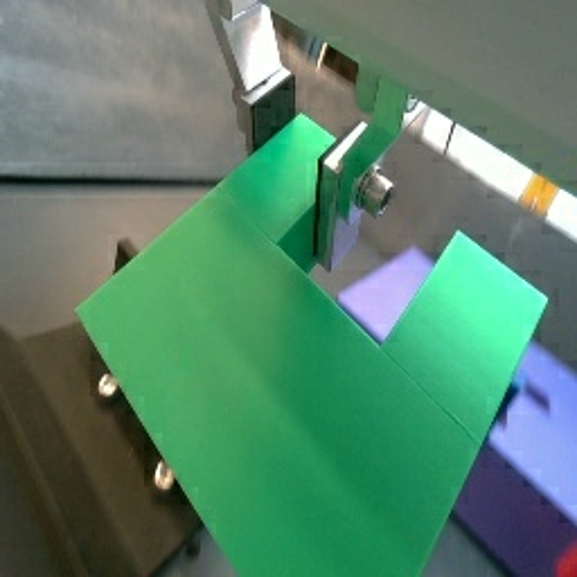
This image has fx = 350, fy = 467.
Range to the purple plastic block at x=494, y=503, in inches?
About 8.9 inches
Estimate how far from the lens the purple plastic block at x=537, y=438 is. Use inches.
About 9.9 inches
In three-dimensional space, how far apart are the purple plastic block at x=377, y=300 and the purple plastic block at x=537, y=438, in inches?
About 5.3 inches
